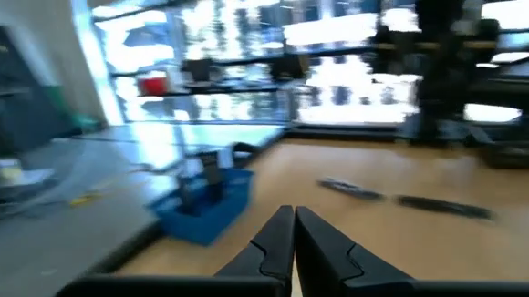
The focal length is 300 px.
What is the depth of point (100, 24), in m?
3.999
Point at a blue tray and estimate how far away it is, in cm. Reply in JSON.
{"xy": [198, 228], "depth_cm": 40.8}
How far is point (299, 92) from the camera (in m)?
2.310
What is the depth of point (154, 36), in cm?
377.8
